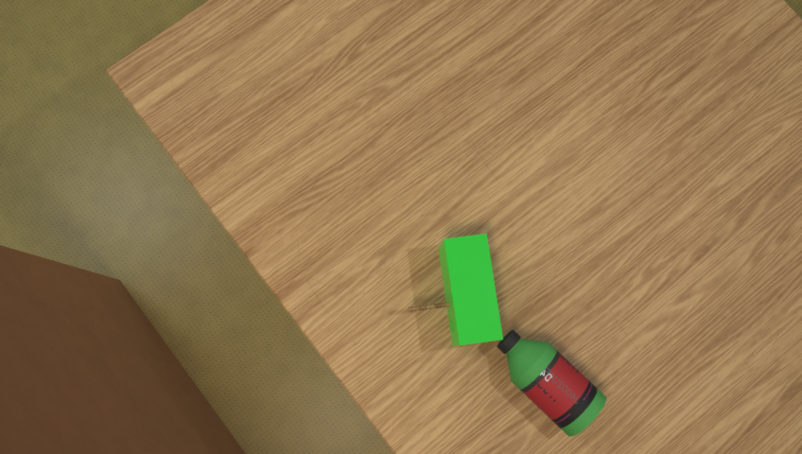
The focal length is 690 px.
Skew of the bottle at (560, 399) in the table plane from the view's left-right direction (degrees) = 44°
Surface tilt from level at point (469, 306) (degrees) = 0°
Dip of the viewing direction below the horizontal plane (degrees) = 79°
